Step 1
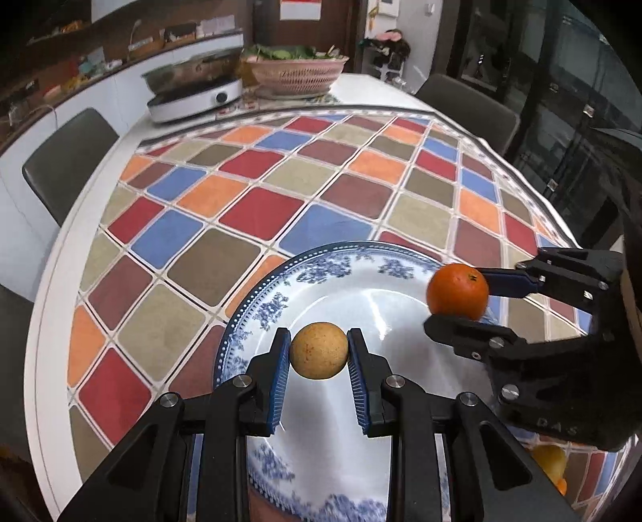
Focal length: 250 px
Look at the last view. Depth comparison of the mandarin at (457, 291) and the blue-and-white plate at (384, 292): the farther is the blue-and-white plate.
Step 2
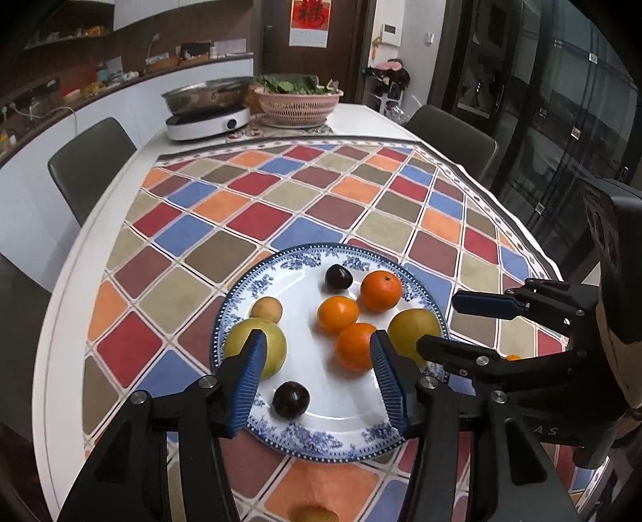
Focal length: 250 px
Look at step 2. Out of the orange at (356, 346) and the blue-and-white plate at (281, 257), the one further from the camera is the blue-and-white plate.
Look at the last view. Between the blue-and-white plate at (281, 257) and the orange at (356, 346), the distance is 126 mm.
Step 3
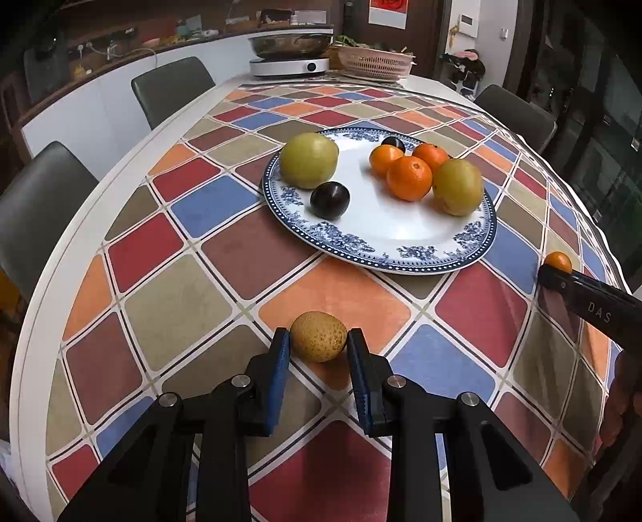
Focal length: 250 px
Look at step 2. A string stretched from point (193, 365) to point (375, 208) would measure 319 mm.
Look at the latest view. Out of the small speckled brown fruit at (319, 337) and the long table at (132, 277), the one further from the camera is the long table.
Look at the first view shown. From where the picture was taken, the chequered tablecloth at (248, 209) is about 245 mm away.
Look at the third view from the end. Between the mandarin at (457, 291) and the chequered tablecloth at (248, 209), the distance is 209 mm.
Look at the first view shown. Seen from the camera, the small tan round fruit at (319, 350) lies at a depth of 102 mm.
